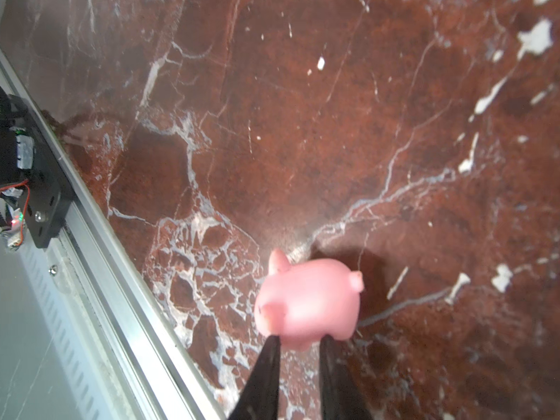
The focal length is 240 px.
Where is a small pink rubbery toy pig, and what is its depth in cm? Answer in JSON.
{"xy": [307, 306], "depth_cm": 8.8}
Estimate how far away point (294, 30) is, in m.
0.130
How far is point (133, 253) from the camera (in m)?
0.185
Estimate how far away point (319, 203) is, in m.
0.119
